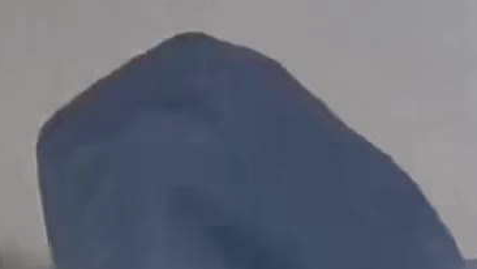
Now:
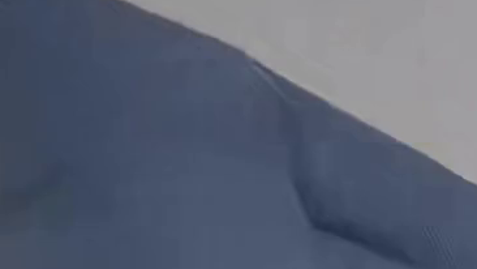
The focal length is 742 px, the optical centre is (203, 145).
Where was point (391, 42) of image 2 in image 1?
[394, 18]
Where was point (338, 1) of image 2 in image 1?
out of view
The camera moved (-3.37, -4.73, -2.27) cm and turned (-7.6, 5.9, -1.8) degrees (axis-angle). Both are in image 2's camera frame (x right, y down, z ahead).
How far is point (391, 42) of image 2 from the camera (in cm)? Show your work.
Same point in image 1: (394, 18)
Lens distortion: too large to triangulate
Estimated depth ≈ 33.5 cm
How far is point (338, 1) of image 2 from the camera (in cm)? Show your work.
Same point in image 1: out of view, so can't triangulate
Estimated depth ≈ 32.9 cm
